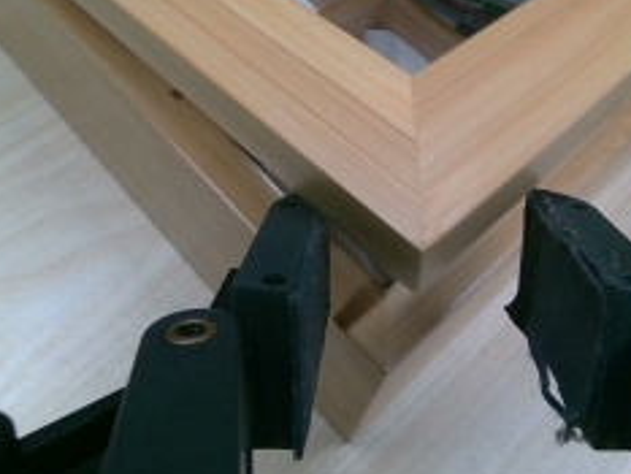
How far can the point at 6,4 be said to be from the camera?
0.624 feet

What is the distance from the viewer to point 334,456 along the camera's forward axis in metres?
0.174

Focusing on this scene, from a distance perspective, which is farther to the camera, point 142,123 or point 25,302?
point 25,302

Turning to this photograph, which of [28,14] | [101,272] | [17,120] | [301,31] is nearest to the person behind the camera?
[301,31]

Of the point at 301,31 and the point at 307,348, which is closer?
the point at 307,348

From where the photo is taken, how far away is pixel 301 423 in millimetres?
80

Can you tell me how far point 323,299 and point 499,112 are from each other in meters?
0.043

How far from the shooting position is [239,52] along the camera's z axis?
0.326 ft

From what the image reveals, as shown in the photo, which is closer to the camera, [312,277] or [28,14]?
[312,277]

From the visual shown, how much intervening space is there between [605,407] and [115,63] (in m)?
0.119

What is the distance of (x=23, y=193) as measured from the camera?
212 millimetres

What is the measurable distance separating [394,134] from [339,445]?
114mm

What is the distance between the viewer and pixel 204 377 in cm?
6.4

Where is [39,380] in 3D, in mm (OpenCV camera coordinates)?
(-80, 42, 182)

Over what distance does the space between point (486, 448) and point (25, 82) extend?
0.696 ft

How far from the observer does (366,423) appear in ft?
0.547

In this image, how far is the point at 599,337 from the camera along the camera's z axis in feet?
0.231

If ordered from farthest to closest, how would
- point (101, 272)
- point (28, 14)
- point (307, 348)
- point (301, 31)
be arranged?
1. point (101, 272)
2. point (28, 14)
3. point (301, 31)
4. point (307, 348)

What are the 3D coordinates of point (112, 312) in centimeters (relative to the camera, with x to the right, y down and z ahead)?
(-6.3, 2.3, 19.3)

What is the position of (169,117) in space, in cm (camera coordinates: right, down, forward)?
(-3.0, -2.5, 12.4)

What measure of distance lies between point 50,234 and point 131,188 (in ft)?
0.104

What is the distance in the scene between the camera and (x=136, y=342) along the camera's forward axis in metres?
0.188

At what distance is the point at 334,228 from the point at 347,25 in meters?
0.089
